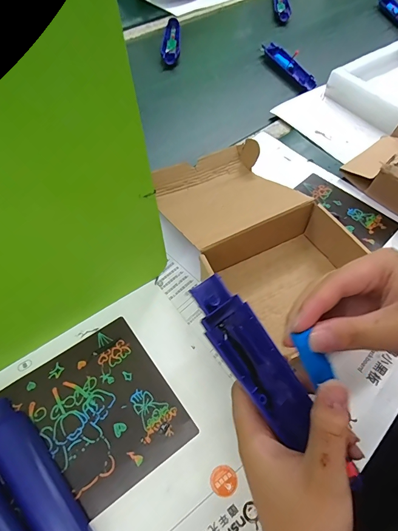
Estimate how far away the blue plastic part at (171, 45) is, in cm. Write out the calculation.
Opposite edges: (170, 18), (170, 68)
Actual span ≈ 10.6 cm
Span in pixels = 68 - 18 = 50 px
Focal length ≈ 340 px
Depth = focal length * actual span / span in pixels = 340 * 10.6 / 50 = 72.1 cm
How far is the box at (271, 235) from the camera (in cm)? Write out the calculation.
Opposite edges: (154, 171), (294, 355)
Actual span ≈ 28.4 cm
Span in pixels = sqrt((294 - 154)^2 + (355 - 171)^2) = 231 px
Depth = focal length * actual span / span in pixels = 340 * 28.4 / 231 = 41.8 cm
